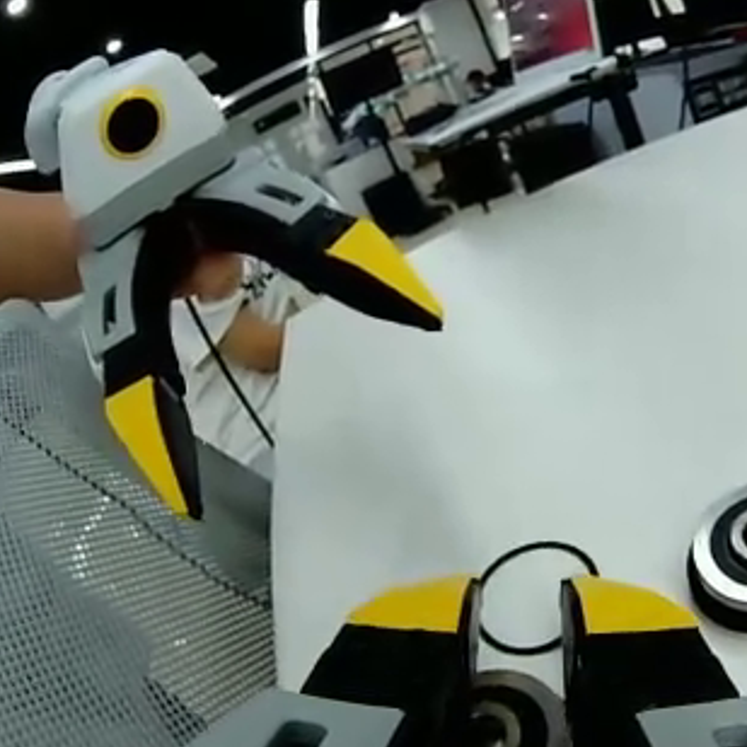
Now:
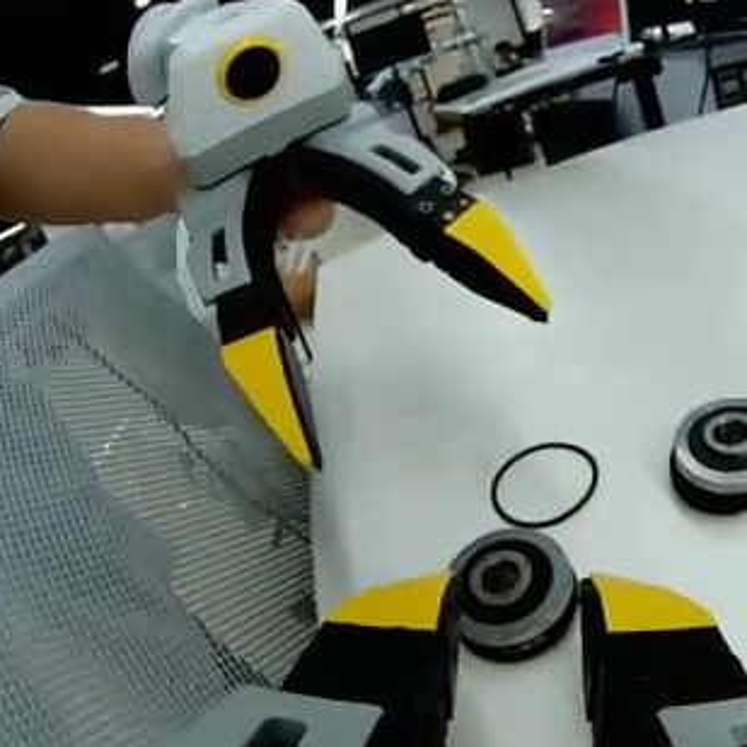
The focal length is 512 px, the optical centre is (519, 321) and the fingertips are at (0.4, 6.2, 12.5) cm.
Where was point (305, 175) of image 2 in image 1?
[203, 227]
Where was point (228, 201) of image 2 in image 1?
[121, 260]
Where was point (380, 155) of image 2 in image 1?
[266, 194]
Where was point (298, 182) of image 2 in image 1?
[198, 236]
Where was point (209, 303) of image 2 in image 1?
[98, 360]
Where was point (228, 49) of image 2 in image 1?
[108, 105]
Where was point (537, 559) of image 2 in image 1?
[526, 713]
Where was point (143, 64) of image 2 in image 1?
[37, 130]
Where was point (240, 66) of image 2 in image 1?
[119, 121]
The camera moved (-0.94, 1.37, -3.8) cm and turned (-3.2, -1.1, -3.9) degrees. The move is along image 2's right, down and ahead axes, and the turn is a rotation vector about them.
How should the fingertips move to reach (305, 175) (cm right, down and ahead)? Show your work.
Same point in image 1: (203, 227)
Lens distortion: too large to triangulate
Depth ≈ 20.6 cm
Right of the camera ≈ -9.5 cm
Down from the camera ≈ -6.5 cm
From the fingertips = (right, down, depth) - fingertips = (-9.5, -6.5, 20.6) - (0.4, 6.2, 12.5) = (-9.9, -12.7, 8.1) cm
Between the fingers? no
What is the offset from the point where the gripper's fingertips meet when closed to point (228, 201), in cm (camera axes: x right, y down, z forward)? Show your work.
Same point in image 1: (121, 260)
Lens distortion: too large to triangulate
Depth ≈ 18.0 cm
Right of the camera ≈ -11.9 cm
Down from the camera ≈ -4.9 cm
From the fingertips = (right, down, depth) - fingertips = (-11.9, -4.9, 18.0) - (0.4, 6.2, 12.5) = (-12.3, -11.1, 5.5) cm
Between the fingers? no
